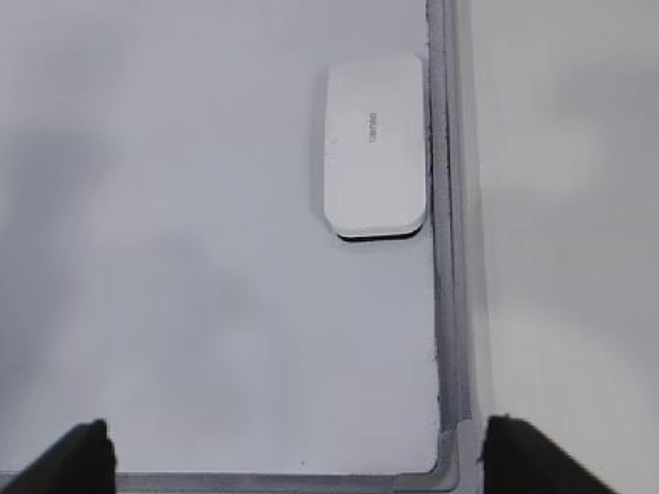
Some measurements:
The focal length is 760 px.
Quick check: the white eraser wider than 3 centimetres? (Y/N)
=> Y
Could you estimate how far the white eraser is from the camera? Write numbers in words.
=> forty-seven centimetres
